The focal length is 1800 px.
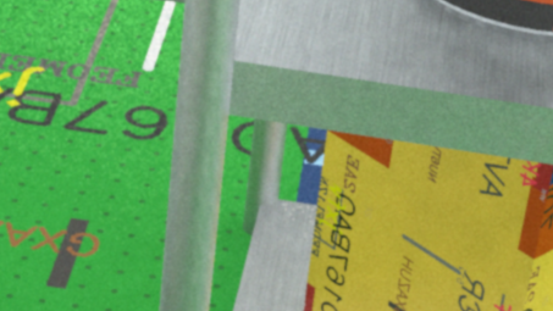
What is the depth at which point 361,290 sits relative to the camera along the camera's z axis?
60.3 cm

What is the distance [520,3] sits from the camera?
17.52 inches

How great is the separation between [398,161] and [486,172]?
0.037m

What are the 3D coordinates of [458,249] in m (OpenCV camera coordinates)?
(0.056, 0.029, 0.562)

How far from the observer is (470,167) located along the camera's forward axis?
0.547 meters

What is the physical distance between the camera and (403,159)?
1.863 ft

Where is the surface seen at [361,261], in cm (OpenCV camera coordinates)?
(2.8, 3.5, 59.8)

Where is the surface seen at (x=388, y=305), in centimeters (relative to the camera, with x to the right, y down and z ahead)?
(3.7, 4.9, 59.5)

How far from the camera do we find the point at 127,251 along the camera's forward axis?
705mm

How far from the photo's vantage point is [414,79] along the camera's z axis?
43.1 centimetres

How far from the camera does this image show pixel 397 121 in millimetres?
433

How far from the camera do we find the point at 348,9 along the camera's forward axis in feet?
1.504

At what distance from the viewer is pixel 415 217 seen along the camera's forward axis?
0.572 m
